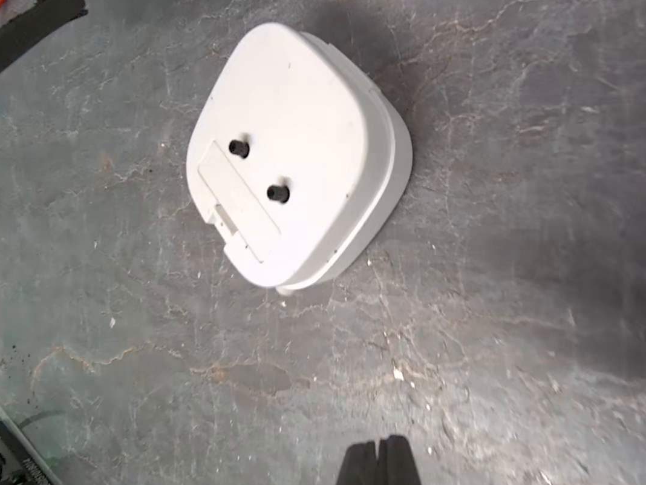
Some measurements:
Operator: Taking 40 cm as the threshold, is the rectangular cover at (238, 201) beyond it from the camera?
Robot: No.
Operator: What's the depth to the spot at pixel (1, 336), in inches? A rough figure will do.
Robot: Roughly 18 in.
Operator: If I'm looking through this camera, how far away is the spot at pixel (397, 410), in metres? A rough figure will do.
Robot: About 0.18 m.
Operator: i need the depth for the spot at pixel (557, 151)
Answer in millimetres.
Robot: 136 mm, roughly.
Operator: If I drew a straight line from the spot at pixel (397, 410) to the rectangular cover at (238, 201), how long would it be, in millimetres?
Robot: About 110 mm apart.
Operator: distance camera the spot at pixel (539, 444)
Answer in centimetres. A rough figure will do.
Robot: Close to 14 cm.
